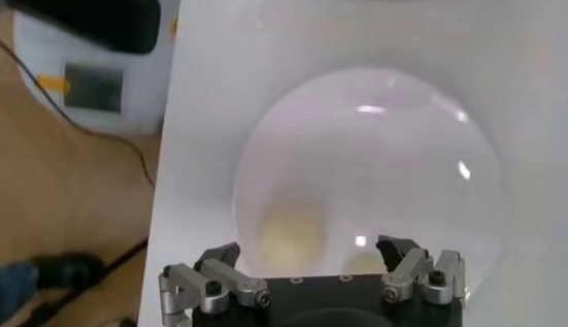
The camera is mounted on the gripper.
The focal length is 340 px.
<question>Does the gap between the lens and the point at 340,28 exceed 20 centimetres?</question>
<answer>Yep</answer>
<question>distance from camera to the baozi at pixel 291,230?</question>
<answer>Approximately 40.9 centimetres</answer>
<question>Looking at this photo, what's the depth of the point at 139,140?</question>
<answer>Approximately 116.3 centimetres</answer>
